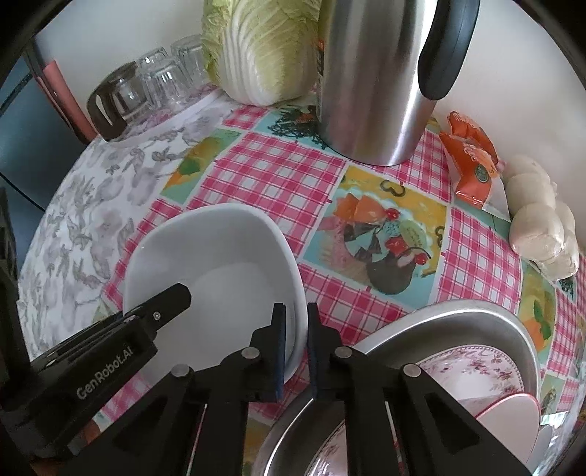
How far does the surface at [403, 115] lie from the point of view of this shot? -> 6.2 inches
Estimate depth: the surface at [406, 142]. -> 7.4 inches
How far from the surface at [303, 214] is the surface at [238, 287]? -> 3.3 inches
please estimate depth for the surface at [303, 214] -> 7.6 inches
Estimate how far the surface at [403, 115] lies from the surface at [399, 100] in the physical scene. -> 0.7 inches
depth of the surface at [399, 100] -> 5.6 inches
